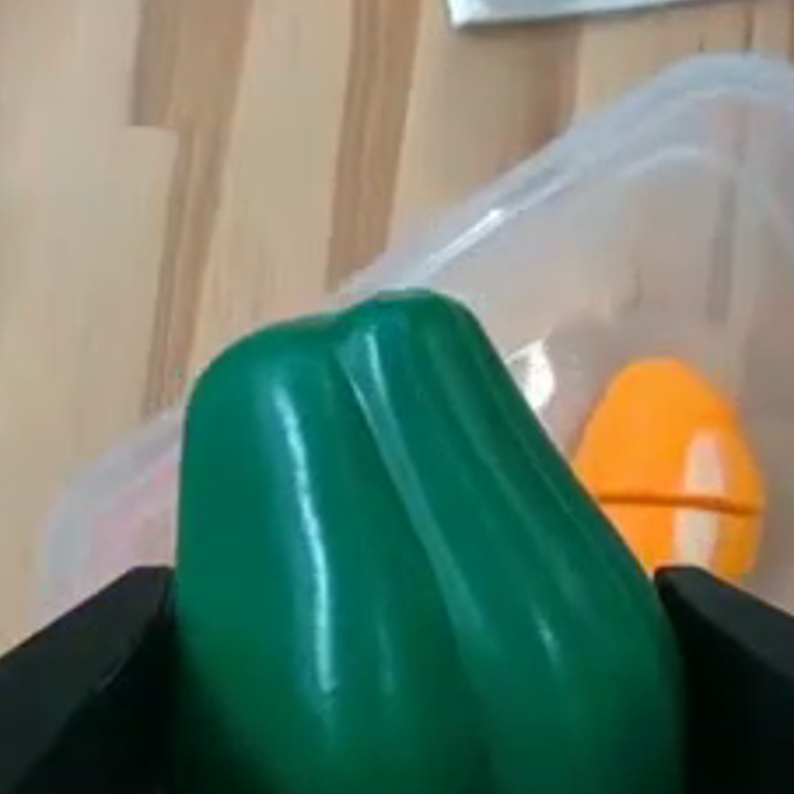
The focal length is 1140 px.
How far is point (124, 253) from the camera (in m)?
0.286
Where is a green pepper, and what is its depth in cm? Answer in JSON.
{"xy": [428, 676], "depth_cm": 8.5}
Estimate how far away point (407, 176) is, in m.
0.293
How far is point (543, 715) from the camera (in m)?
0.084
